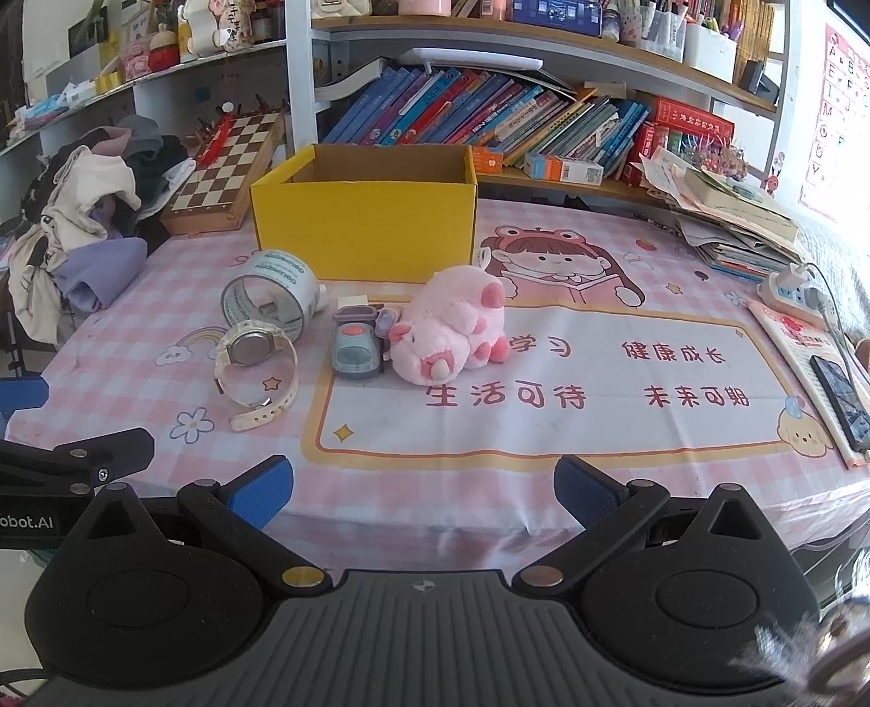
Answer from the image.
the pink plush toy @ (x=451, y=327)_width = 9.1 cm.
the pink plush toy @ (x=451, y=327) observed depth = 30.2 cm.
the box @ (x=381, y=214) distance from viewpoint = 38.7 cm.
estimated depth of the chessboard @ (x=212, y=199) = 53.8 cm.
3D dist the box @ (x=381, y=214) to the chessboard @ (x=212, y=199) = 34.2 cm.
